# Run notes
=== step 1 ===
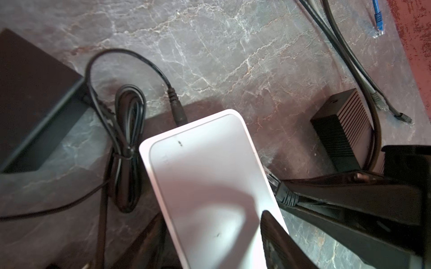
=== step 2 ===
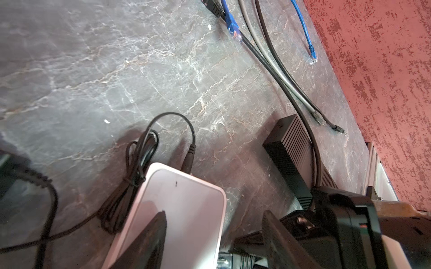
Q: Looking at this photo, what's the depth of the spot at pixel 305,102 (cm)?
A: 30.2 cm
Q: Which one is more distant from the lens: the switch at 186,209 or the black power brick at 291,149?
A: the black power brick
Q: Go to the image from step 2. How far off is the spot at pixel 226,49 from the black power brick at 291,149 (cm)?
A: 15.5 cm
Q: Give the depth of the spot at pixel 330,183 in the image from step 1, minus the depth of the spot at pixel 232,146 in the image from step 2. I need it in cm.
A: -4.4 cm
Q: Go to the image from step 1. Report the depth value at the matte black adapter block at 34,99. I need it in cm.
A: 6.6 cm
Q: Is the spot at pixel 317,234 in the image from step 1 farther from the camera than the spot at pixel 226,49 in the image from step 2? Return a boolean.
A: false
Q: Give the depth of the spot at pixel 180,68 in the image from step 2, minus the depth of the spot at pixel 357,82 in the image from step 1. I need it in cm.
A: -8.6 cm
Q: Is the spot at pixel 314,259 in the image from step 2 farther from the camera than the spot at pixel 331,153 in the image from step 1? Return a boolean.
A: false
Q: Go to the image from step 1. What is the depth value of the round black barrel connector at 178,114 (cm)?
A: 11.3 cm
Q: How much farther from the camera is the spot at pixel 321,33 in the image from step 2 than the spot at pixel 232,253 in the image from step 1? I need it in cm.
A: 42.4 cm
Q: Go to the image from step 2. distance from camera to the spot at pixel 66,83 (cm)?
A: 10.7 cm
